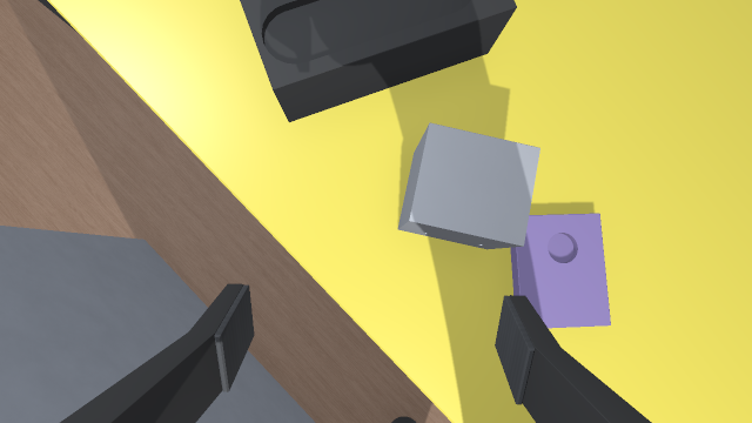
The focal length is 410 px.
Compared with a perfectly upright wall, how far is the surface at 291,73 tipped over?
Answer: 90°
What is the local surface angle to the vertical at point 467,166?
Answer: 90°
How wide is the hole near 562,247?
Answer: 1 in
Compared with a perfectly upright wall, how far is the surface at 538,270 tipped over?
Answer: 90°
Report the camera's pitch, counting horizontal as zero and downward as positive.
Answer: 83°
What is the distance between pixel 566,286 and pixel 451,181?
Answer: 6 in
